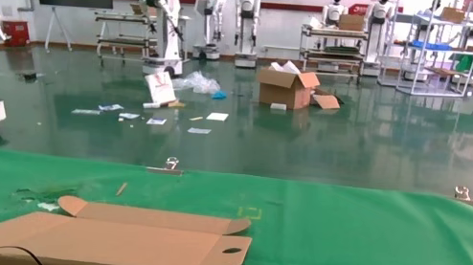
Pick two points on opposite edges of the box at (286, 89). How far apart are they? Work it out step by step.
Real size ≈ 55.1 cm
Opposite edges: (260, 87), (310, 92)
Apparent size = √((310 - 260)² + (92 - 87)²) = 50 px
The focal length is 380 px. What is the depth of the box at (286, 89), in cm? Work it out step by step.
Distance = focal length · real size / apparent size = 380 · 55.1 / 50 = 418.8 cm
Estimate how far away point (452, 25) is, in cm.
459.1
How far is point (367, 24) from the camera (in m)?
5.075
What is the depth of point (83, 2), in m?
5.468
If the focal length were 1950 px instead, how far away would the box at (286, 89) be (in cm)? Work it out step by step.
Distance = focal length · real size / apparent size = 1950 · 55.1 / 50 = 2148.9 cm
